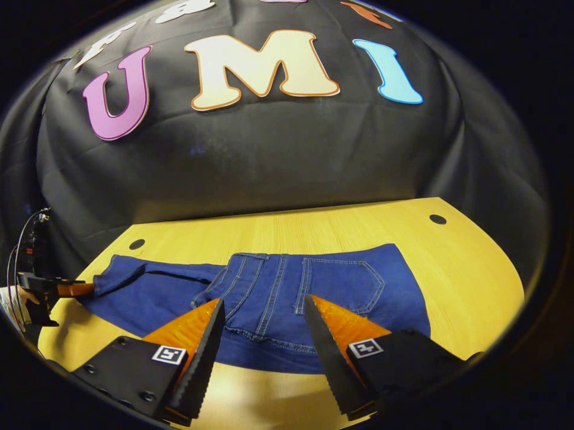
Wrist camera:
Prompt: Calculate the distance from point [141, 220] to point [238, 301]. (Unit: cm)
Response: 54.6

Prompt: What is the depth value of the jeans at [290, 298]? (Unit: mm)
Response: 246

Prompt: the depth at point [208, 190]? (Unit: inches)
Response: 20.1

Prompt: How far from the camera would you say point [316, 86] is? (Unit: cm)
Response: 38.0

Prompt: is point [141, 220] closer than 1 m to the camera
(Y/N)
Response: Y

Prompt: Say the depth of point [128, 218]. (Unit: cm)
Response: 51.9

